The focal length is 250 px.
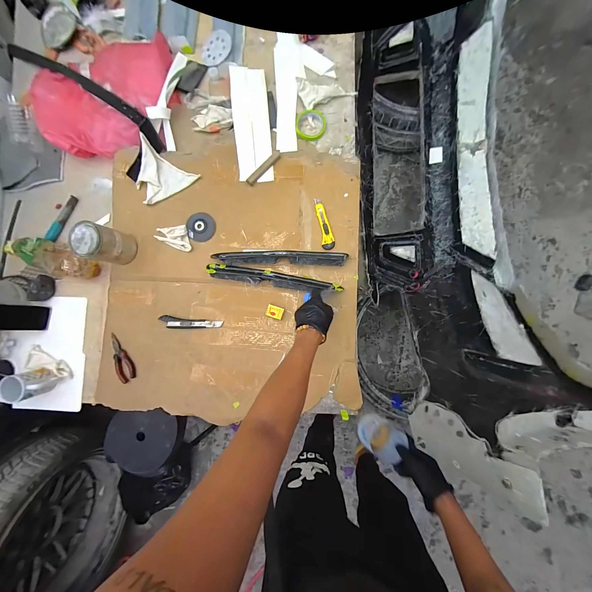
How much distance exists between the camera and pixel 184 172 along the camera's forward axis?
2.621ft

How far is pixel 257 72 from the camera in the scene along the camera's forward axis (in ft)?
2.62

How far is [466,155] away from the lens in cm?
97.8

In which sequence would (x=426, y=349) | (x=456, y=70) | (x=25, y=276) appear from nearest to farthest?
(x=426, y=349) < (x=25, y=276) < (x=456, y=70)

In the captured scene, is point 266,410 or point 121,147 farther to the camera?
point 121,147

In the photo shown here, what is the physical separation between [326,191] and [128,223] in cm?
62.8

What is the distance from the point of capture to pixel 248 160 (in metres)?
0.80

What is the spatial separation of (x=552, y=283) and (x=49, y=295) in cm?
208.1

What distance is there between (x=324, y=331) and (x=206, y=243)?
48.1cm

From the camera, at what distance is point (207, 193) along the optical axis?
0.80 m

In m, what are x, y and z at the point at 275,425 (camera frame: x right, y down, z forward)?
(-0.030, 0.190, 0.365)

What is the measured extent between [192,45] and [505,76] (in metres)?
1.58

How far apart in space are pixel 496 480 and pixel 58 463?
4.334 feet

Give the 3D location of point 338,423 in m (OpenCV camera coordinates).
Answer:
(0.219, 0.653, 1.269)

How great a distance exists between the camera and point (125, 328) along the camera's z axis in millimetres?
797

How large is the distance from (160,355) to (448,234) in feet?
3.82

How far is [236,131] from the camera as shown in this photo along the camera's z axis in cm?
79.5

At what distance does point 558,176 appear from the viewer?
1270 millimetres

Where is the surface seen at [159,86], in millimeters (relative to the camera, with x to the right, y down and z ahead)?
(-435, -666, 791)

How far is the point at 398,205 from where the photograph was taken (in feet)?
4.26

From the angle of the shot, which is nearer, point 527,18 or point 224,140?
point 224,140

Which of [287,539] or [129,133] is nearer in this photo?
[287,539]

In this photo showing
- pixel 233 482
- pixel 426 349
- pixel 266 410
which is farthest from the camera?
pixel 426 349
